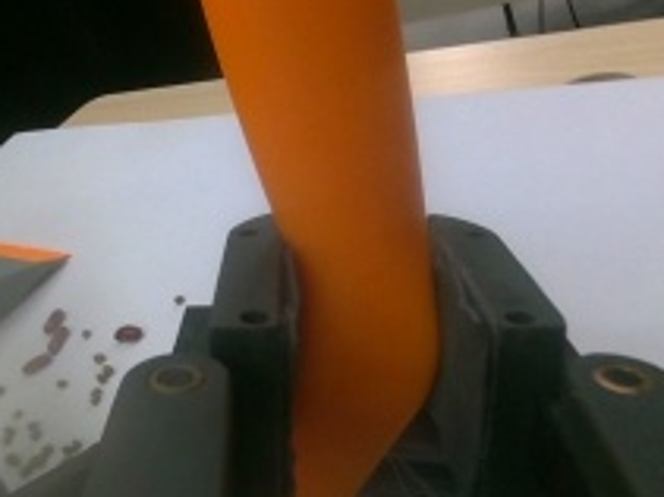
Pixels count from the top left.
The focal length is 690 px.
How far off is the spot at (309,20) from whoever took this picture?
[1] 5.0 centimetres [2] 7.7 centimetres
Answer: [2]
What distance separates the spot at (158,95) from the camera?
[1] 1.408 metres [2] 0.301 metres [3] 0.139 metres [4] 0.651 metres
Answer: [4]
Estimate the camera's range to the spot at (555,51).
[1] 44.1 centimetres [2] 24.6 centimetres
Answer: [1]
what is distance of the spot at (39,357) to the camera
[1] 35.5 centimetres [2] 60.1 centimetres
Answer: [1]
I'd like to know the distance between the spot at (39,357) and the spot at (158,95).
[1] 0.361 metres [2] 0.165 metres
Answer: [1]
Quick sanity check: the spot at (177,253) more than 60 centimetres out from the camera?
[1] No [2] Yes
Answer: [1]
